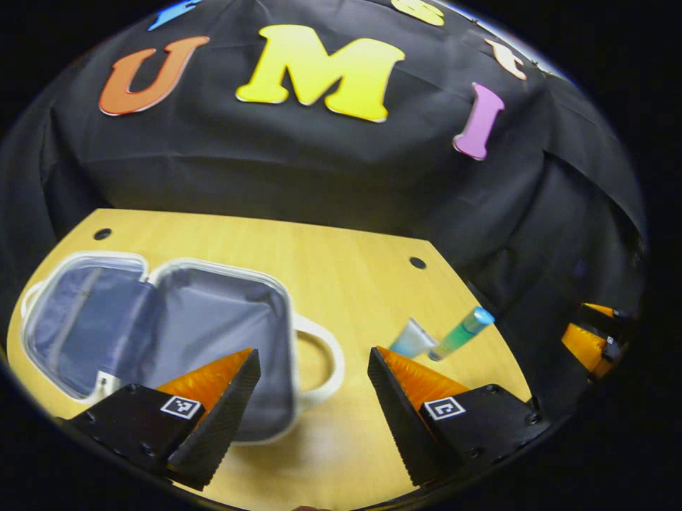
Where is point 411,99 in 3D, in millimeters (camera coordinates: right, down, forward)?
(186, -437, 407)

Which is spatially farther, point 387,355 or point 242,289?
point 242,289

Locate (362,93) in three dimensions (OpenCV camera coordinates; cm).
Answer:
(6.1, -42.1, 38.7)

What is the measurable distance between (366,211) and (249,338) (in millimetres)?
473

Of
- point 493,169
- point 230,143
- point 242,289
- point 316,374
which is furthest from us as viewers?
point 493,169

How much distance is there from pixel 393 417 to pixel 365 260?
1.539 ft

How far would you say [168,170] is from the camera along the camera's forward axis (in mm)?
385

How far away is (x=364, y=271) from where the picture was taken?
20.03 inches

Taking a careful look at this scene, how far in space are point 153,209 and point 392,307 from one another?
2.147 feet

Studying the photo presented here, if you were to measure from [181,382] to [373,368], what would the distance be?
0.377ft

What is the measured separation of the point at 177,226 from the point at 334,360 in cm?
47.7

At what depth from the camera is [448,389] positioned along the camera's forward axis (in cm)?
8.2

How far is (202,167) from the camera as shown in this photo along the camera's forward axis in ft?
1.360

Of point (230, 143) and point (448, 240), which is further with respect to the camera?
point (448, 240)

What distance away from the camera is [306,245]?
1.718 ft

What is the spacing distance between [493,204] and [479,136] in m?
0.250

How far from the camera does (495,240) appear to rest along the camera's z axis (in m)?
0.637

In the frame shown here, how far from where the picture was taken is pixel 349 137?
45.7 cm

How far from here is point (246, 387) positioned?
3.92 inches

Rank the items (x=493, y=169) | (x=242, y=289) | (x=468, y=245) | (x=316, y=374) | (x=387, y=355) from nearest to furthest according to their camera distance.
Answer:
1. (x=387, y=355)
2. (x=316, y=374)
3. (x=242, y=289)
4. (x=493, y=169)
5. (x=468, y=245)

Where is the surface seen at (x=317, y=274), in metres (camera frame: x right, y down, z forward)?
(-0.048, 0.044, 0.454)

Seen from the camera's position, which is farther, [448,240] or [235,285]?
[448,240]

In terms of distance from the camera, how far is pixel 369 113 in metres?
0.424
